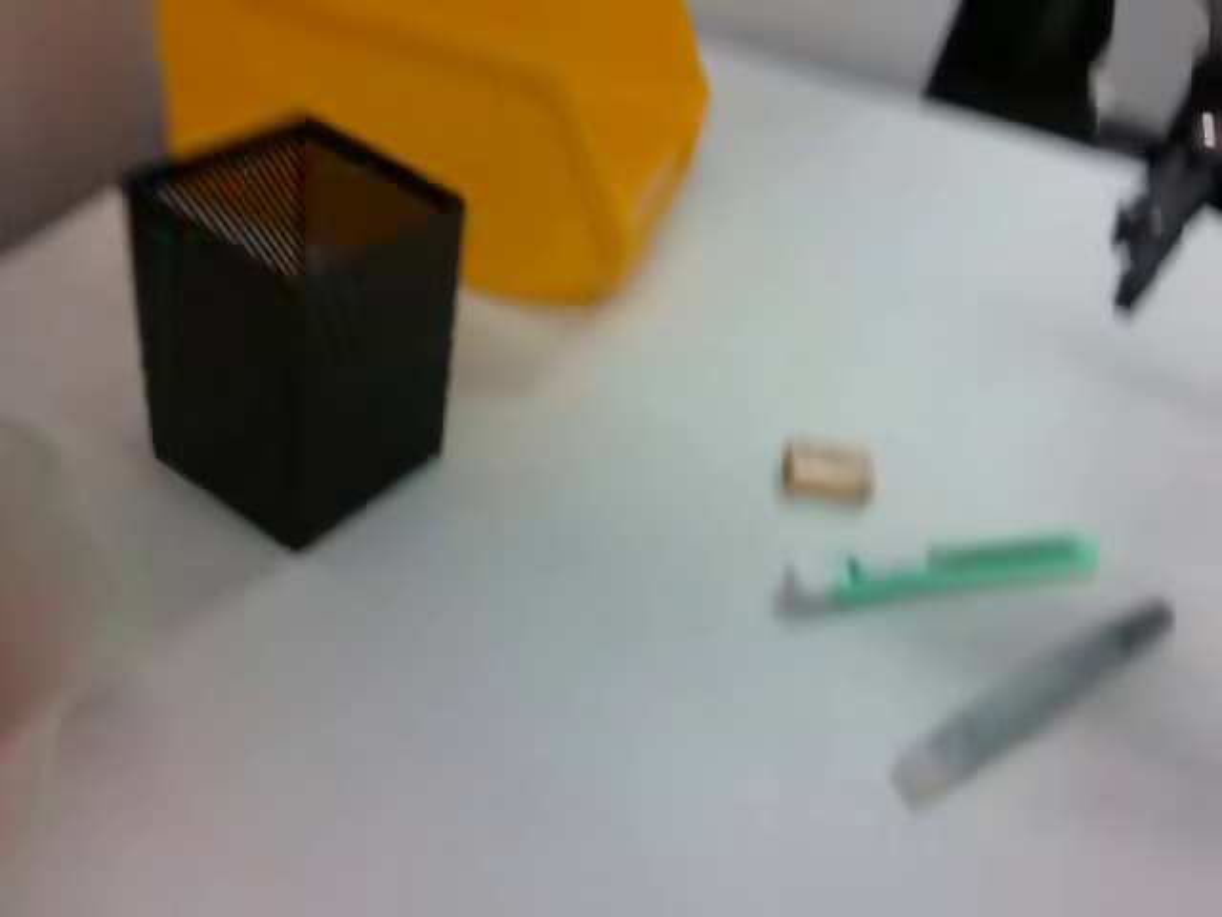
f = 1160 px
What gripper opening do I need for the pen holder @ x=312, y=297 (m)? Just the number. 0.095
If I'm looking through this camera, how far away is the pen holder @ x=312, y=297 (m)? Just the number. 0.310
